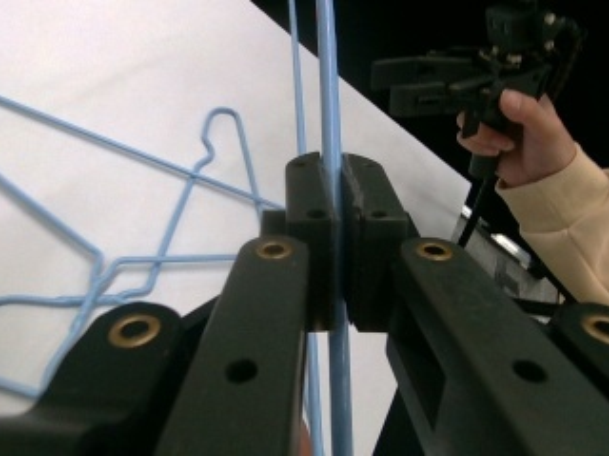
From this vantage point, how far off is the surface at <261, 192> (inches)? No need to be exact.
15 inches
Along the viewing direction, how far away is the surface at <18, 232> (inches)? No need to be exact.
10 inches
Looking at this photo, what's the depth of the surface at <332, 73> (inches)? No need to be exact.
5 inches
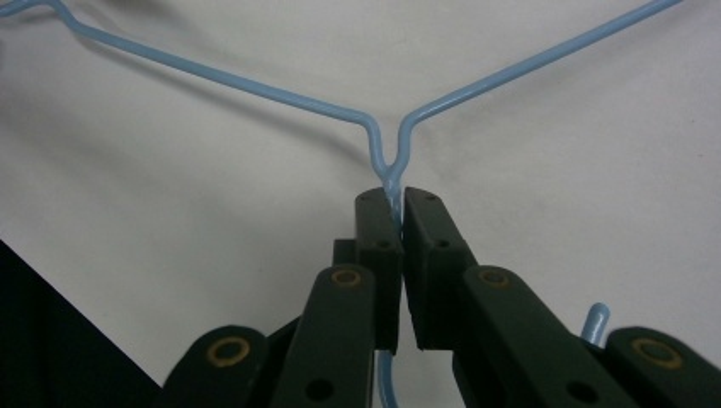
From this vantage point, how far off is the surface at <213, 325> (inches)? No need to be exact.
6 inches
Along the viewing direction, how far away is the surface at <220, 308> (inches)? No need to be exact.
6 inches
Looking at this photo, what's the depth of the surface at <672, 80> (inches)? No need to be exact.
5 inches
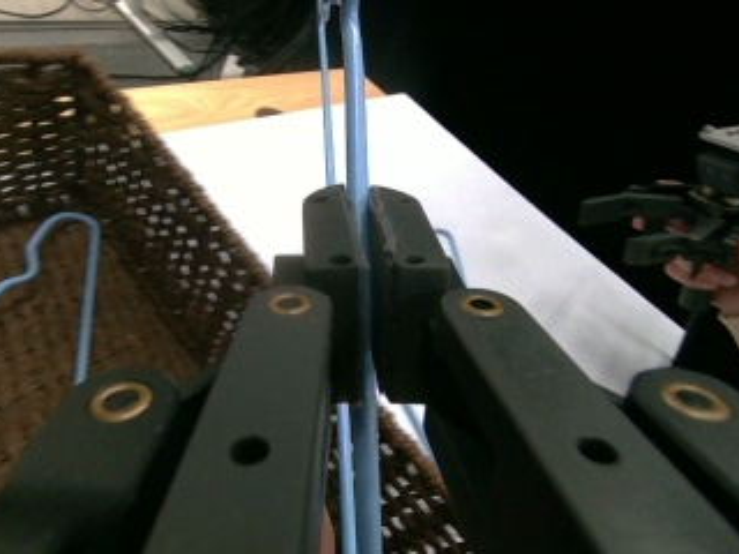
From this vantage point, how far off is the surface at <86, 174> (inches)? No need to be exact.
13 inches
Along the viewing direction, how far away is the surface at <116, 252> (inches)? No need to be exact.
14 inches
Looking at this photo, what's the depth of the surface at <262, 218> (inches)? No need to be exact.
18 inches
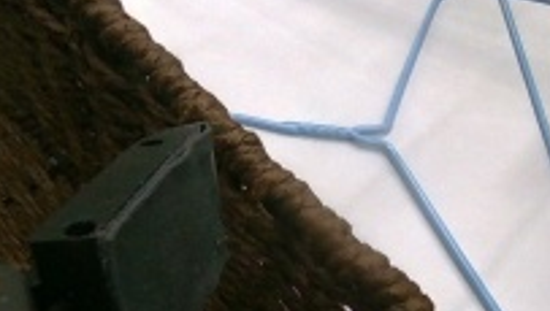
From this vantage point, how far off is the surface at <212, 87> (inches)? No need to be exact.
12 inches
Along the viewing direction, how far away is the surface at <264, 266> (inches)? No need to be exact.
6 inches
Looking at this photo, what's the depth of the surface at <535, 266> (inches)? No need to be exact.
10 inches
